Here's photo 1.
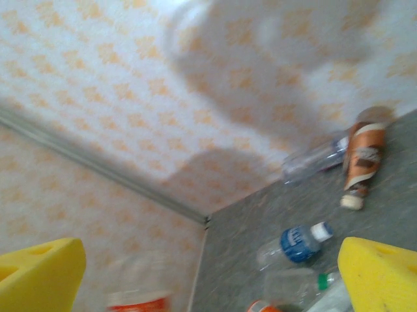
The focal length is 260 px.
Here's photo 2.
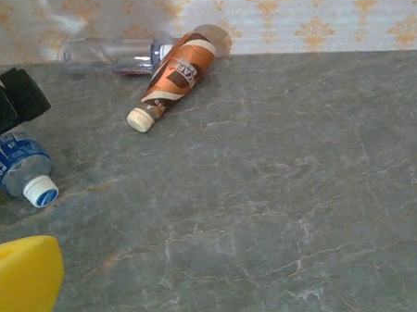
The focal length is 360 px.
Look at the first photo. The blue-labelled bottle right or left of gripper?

right

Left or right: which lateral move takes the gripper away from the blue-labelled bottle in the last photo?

right

